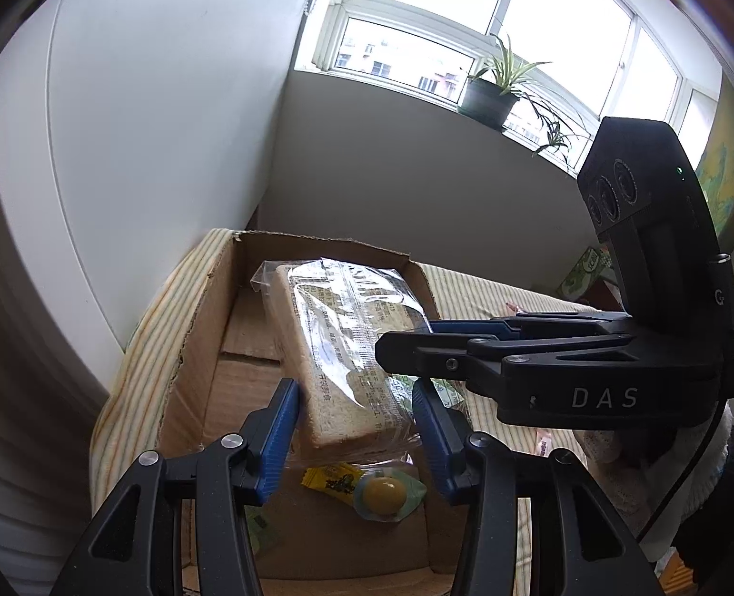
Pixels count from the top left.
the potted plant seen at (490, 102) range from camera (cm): 58.0
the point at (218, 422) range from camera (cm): 17.1
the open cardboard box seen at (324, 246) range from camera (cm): 25.3
